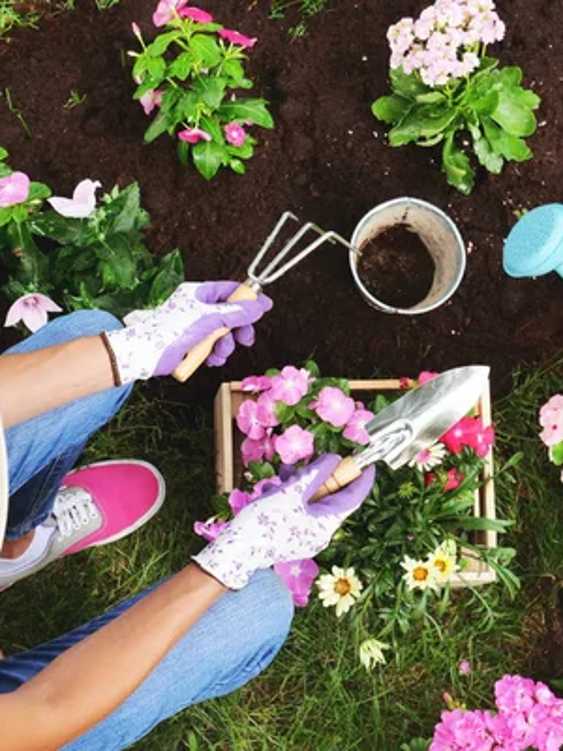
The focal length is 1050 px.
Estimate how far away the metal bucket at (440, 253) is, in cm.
259.6
